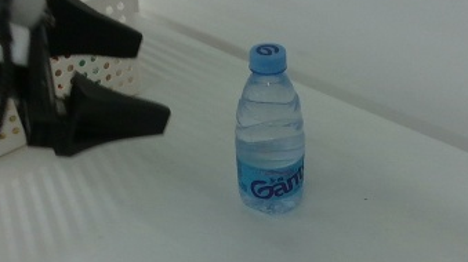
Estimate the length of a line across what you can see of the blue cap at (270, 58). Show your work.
Real span ≈ 2.9 cm
Endpoints: (250, 58), (285, 58)
Span in pixels = 285 − 250 = 35 px
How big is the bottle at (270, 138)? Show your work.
Real span ≈ 16.2 cm
Endpoints: (270, 44), (270, 213)
Span in pixels = 213 − 44 = 169 px
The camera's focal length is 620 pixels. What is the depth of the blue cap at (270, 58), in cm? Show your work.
Depth = focal length × real span / span in pixels = 620 × 2.9 / 35 = 51.4 cm
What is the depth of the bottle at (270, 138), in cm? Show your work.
Depth = focal length × real span / span in pixels = 620 × 16.2 / 169 = 59.4 cm
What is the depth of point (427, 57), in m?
0.717
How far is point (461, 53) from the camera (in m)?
0.686
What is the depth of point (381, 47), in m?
0.751
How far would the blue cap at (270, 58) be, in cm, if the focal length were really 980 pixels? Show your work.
Depth = focal length × real span / span in pixels = 980 × 2.9 / 35 = 81.2 cm
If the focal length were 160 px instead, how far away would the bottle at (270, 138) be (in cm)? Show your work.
Depth = focal length × real span / span in pixels = 160 × 16.2 / 169 = 15.3 cm
